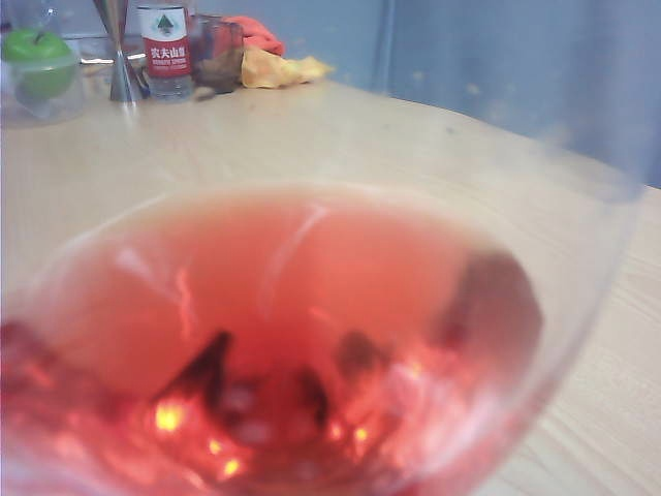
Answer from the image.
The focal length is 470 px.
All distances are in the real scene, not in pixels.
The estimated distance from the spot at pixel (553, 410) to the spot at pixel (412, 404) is 6.4 cm.
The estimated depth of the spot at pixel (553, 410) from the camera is 21.7 cm.
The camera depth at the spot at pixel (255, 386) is 22.5 cm.
